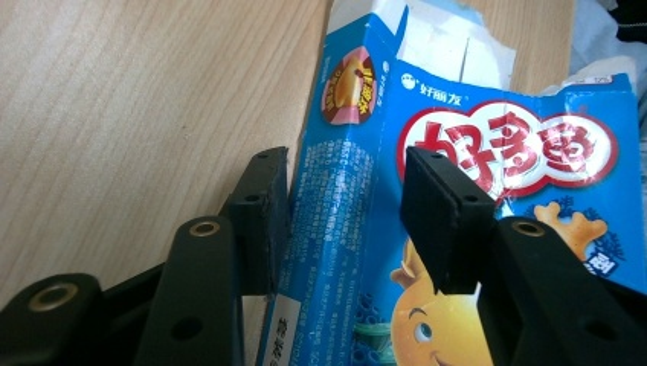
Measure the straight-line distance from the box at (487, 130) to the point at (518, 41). 68 millimeters.
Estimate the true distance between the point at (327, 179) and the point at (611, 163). 101 millimeters.
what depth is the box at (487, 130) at 126 millimeters.
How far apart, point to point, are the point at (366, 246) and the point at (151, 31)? 97 millimeters.
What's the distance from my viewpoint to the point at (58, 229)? 89 millimeters.
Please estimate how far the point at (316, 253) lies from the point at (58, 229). 71 millimeters.
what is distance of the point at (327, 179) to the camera 99 millimeters.
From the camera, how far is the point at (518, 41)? 160 millimeters.
